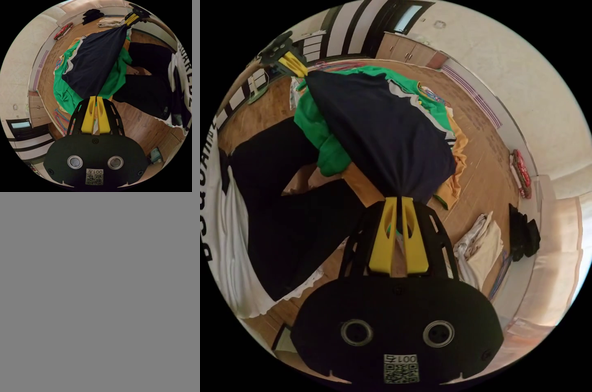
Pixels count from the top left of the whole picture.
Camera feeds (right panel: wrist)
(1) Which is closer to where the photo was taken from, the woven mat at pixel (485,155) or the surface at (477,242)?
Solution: I'd say the surface at (477,242).
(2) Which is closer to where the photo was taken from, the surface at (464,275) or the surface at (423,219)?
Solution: I'd say the surface at (423,219).
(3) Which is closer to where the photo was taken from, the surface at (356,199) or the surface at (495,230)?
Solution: I'd say the surface at (356,199).
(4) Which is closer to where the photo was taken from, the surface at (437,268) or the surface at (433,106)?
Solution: I'd say the surface at (437,268).
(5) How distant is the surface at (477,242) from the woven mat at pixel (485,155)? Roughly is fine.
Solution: It comes to 26 inches.
